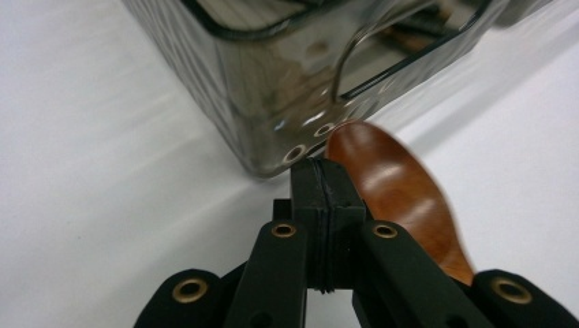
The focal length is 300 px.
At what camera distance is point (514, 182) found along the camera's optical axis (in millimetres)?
137

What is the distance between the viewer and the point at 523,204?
0.132m

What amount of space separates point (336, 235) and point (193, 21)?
0.063 metres

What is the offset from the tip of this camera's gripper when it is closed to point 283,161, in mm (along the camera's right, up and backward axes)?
(-12, 8, -9)

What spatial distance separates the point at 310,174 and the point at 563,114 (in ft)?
0.496

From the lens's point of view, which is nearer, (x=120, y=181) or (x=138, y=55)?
(x=120, y=181)

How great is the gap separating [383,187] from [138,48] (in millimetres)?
155

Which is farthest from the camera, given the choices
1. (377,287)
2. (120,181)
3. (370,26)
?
(120,181)

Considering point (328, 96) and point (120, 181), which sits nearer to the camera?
point (328, 96)

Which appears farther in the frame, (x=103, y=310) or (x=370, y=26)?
(x=103, y=310)

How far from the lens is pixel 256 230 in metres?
0.126

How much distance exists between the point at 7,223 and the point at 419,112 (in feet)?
0.646

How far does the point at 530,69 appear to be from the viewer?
165mm

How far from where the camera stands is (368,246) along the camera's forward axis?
0.218 feet

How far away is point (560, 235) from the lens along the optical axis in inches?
5.00

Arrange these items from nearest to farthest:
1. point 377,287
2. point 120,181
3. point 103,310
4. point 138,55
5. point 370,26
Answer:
1. point 377,287
2. point 370,26
3. point 103,310
4. point 120,181
5. point 138,55

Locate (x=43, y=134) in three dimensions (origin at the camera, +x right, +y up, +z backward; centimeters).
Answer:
(-12.1, 1.4, -14.4)

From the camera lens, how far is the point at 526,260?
0.122m

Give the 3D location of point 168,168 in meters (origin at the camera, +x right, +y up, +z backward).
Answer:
(-0.056, -0.002, -0.138)

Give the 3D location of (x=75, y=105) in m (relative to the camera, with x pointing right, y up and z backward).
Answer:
(-0.110, 0.030, -0.151)

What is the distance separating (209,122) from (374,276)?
0.112 meters

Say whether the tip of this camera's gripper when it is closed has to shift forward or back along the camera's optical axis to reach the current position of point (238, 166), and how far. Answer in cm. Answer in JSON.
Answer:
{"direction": "forward", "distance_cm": 2.5}

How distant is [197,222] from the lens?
0.127 meters

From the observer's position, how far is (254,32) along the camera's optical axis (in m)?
0.062

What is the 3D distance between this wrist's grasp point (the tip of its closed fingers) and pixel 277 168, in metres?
0.020

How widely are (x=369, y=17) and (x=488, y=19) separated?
0.104 m

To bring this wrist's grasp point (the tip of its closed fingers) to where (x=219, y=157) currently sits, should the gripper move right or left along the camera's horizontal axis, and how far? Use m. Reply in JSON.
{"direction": "left", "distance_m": 0.043}
